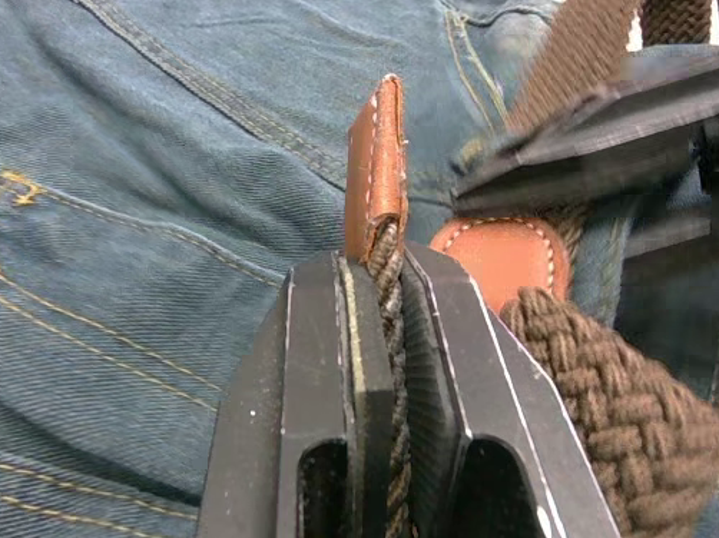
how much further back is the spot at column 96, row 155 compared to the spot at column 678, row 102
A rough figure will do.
Roughly 2 inches.

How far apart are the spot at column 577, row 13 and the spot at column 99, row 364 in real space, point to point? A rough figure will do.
Roughly 6 inches.

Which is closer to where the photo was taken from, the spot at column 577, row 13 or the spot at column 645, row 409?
The spot at column 645, row 409.

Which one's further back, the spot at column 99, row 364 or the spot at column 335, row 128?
The spot at column 335, row 128.

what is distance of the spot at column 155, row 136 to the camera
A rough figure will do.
Roughly 7 inches.

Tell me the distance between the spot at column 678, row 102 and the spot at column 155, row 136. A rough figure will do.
Roughly 6 inches.

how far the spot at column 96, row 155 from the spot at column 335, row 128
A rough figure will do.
Roughly 3 inches.

